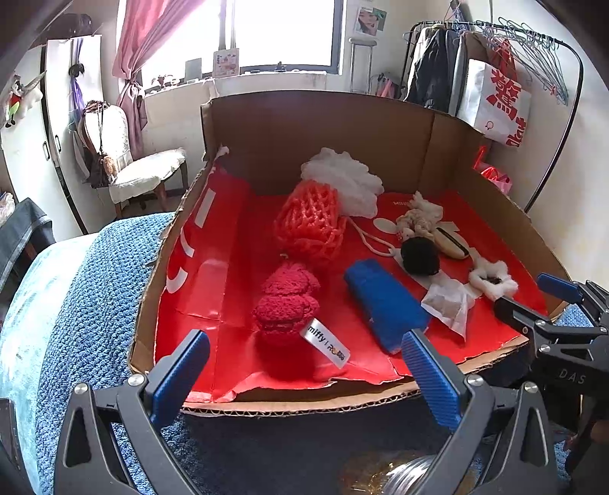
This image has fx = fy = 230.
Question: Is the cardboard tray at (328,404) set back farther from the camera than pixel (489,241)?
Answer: No.

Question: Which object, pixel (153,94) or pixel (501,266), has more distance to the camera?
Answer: pixel (153,94)

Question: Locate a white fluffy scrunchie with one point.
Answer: (492,276)

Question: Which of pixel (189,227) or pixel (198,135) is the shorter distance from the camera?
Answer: pixel (189,227)

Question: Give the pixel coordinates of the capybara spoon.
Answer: No capybara spoon in this image.

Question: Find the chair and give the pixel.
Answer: (145,172)

